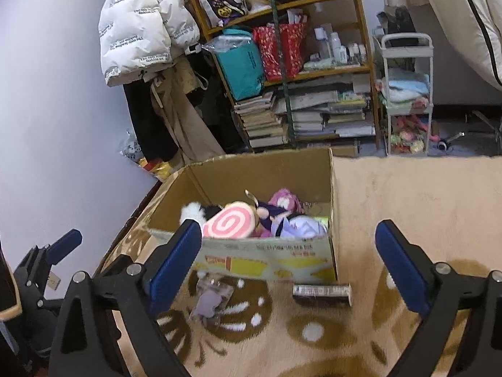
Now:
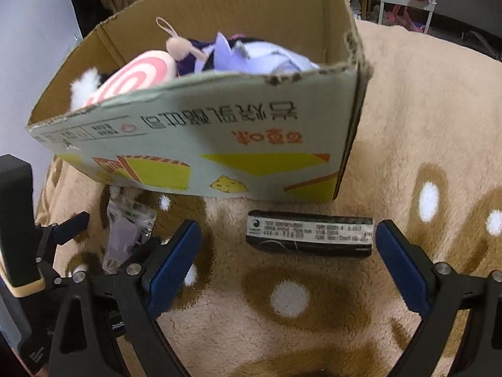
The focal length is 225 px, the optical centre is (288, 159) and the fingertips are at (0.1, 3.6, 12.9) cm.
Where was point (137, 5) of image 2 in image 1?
[217, 162]
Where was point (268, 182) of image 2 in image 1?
[302, 271]
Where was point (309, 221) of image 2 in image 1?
[321, 286]
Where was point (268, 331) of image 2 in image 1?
[299, 351]
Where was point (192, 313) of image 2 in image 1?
[256, 341]
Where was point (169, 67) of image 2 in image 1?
[252, 215]
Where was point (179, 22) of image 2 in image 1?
[244, 176]
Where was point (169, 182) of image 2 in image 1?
[250, 272]
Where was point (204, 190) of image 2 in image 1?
[269, 276]
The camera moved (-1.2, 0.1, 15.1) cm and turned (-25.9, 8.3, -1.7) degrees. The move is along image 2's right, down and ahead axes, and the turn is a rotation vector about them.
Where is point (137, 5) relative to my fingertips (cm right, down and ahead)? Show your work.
Match in image 1: (217, 162)
Lens distortion: too large to triangulate
Estimated depth ≈ 13.7 cm
Right of the camera ≈ -14.3 cm
Down from the camera ≈ -14.5 cm
Offset = (right, down, depth) - fingertips = (-14.3, -14.5, 13.7) - (0.1, 3.6, 12.9) = (-14.4, -18.1, 0.8) cm
Would closing now pinch that exact spot? no
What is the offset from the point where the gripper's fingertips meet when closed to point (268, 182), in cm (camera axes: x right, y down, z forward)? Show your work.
Match in image 1: (302, 271)
Lens distortion: too large to triangulate
Estimated depth ≈ 11.8 cm
Right of the camera = (x - centre x) × depth / focal length = (268 - 288) × 11.8 / 225 = -1.0 cm
Down from the camera = (y - centre y) × depth / focal length = (182 - 159) × 11.8 / 225 = 1.2 cm
Offset = (right, down, depth) - fingertips = (-1.0, 1.2, 11.8) - (0.1, 3.6, 12.9) = (-1.1, -2.4, -1.1) cm
Would closing now pinch that exact spot? no
